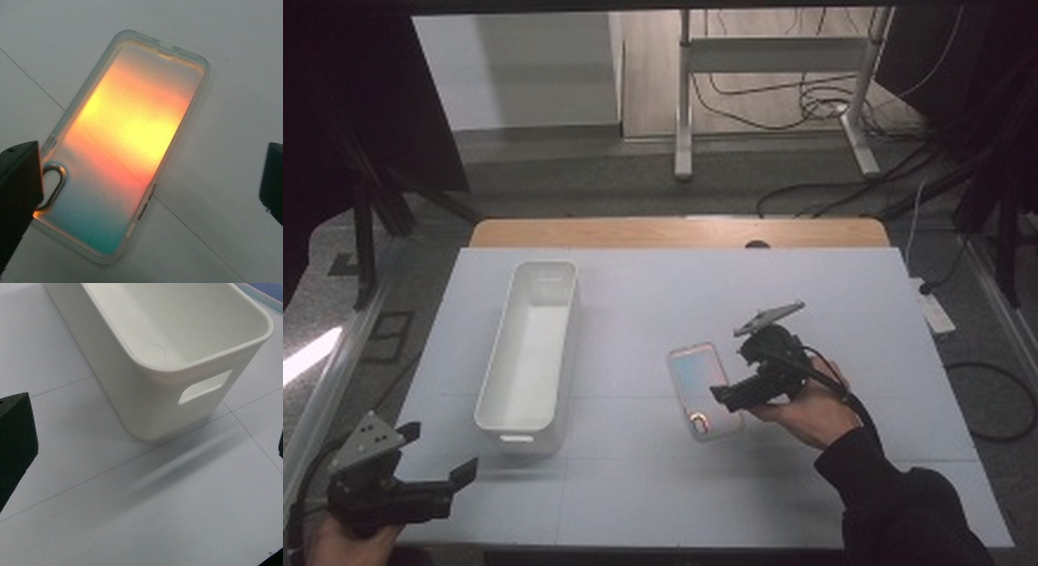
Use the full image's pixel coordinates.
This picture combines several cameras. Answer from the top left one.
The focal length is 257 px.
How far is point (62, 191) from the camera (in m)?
0.16
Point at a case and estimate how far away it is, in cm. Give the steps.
Location: (131, 131)
Endpoints: (61, 242), (161, 42)
Size in the image = sqrt((161 - 61)^2 + (242 - 42)^2) = 224 px
Real size ≈ 15.5 cm
Depth = focal length * real size / size in the image = 257 * 15.5 / 224 = 17.8 cm
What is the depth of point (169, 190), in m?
0.16
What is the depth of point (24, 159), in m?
0.08
